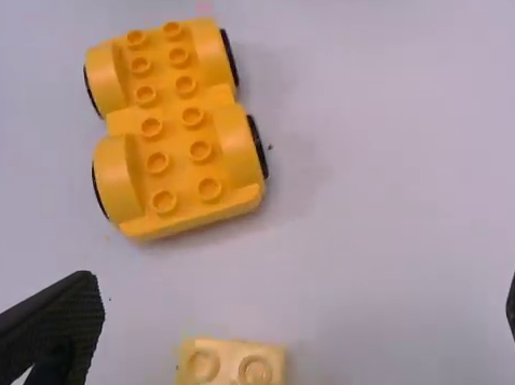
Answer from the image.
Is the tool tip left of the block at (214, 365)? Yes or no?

No

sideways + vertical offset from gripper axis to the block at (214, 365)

You'd move 2.6 cm to the left and 4.3 cm down.

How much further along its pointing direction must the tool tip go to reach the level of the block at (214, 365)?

Close to 1.3 cm.

